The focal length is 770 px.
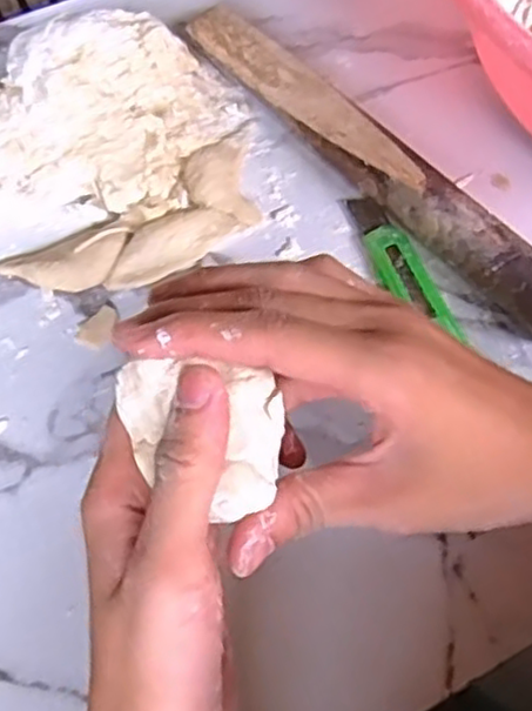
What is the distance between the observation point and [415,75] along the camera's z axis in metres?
0.496

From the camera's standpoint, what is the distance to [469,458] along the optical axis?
0.859ft

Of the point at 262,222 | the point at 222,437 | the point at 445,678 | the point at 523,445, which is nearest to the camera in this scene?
the point at 222,437

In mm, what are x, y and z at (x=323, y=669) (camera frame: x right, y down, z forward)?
(26, 137, 358)

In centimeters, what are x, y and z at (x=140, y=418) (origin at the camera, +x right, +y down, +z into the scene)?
(-4.0, 2.0, 25.9)

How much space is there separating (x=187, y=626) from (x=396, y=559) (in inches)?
6.45

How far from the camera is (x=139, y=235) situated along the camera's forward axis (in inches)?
17.27

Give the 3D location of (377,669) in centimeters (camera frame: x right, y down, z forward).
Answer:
(5.0, 13.7, 35.7)

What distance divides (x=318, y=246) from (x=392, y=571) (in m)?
0.181

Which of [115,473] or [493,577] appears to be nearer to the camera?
[115,473]

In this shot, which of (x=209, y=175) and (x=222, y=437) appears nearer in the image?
(x=222, y=437)

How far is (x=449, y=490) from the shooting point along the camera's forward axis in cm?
26.3

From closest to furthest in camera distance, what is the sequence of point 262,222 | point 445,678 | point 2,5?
1. point 445,678
2. point 262,222
3. point 2,5

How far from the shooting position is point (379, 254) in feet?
1.413

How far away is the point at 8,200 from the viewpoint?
1.519 ft

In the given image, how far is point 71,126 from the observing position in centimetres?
45.1

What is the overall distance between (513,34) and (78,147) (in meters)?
0.255

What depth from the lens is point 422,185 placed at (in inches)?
16.29

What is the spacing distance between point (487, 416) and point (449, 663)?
14.6cm

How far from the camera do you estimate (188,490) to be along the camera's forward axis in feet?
0.782

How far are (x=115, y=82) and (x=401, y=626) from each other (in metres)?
0.338

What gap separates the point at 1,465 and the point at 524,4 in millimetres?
440

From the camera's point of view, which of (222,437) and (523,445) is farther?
(523,445)
